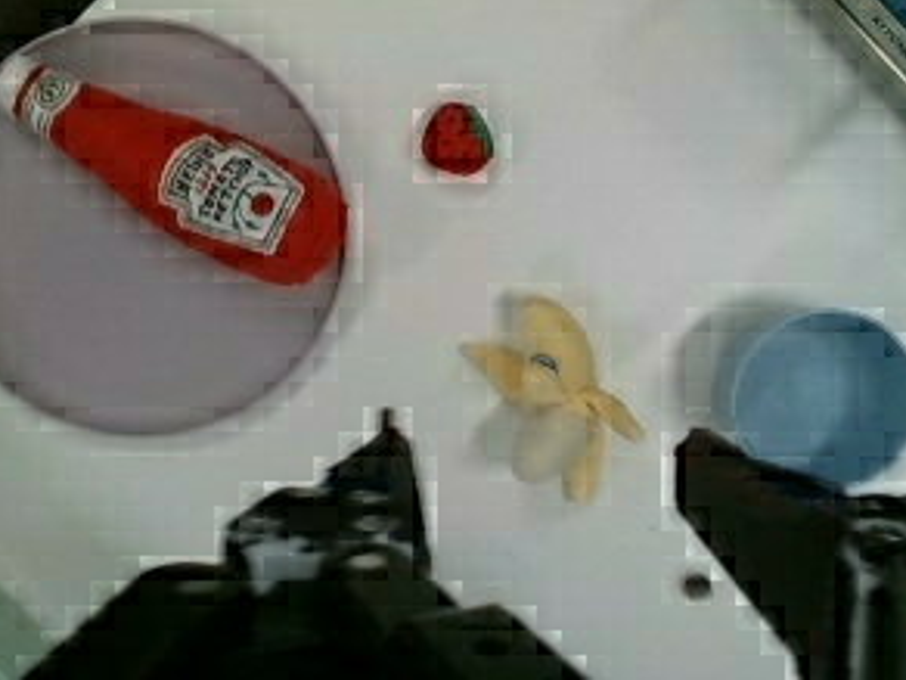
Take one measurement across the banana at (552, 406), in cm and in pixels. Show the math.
Real size ≈ 11.3 cm
Edge pixels: (503, 322), (597, 482)
Size in the image = √((597 − 503)² + (482 − 322)²) = 186 px
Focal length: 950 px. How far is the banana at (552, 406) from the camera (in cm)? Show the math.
Distance = focal length × real size ÷ size in the image = 950 × 11.3 ÷ 186 = 57.7 cm
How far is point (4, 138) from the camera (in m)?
0.57
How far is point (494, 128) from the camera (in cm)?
58.0
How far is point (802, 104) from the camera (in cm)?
58.5
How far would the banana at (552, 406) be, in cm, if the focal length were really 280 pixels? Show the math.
Distance = focal length × real size ÷ size in the image = 280 × 11.3 ÷ 186 = 17.0 cm
